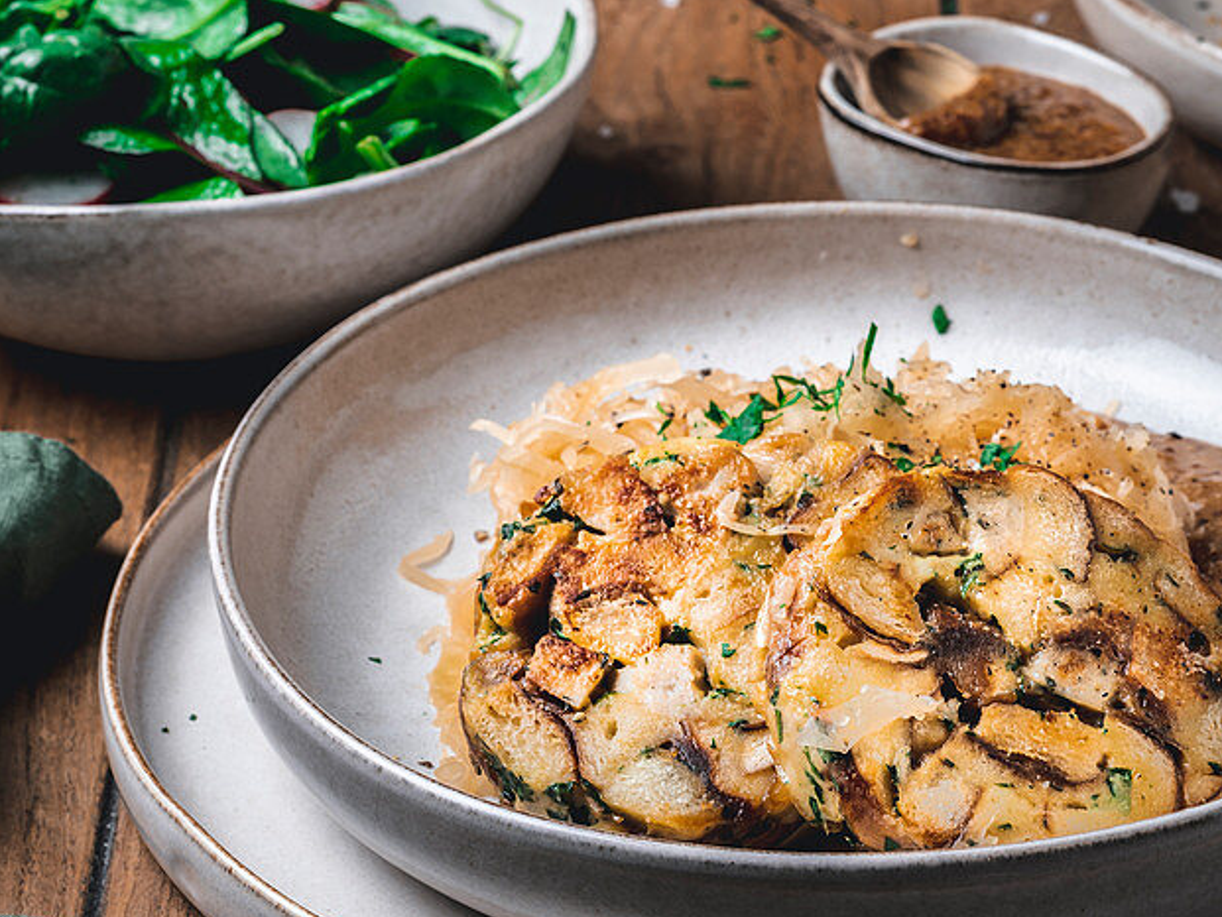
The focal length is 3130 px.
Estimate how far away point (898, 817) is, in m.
0.52
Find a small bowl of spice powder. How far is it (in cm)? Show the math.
Location: (1010, 130)
Edges: (819, 121), (1167, 138)
Size in the image = sqrt((1167 - 819)**2 + (138 - 121)**2) = 348 px
Actual size ~ 7.8 cm
Depth = focal length * actual size / size in the image = 3130 * 7.8 / 348 = 70.2 cm
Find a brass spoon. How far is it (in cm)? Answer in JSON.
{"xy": [835, 42], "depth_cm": 72.4}
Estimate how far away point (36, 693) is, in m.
0.63
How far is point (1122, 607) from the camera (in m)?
0.54
